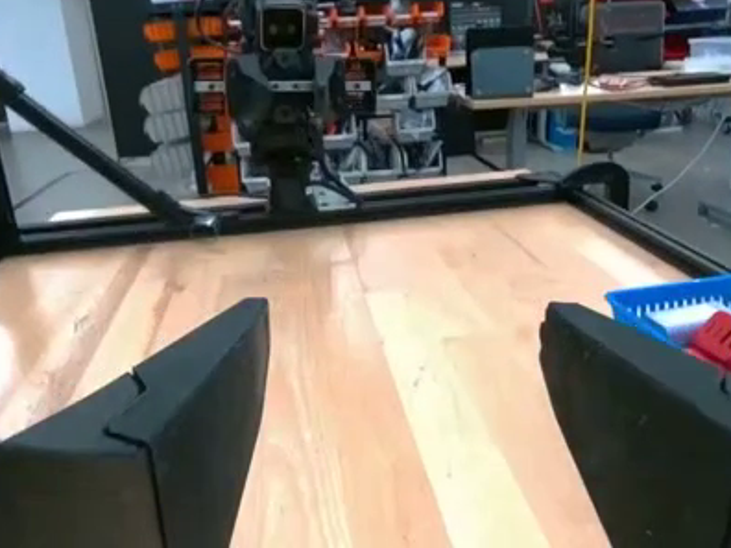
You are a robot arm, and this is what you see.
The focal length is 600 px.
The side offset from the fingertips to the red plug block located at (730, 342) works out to 21.3 cm to the right.
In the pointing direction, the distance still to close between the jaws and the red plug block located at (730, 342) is 20.2 cm.
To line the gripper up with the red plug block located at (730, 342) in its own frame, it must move 13.3 cm down.
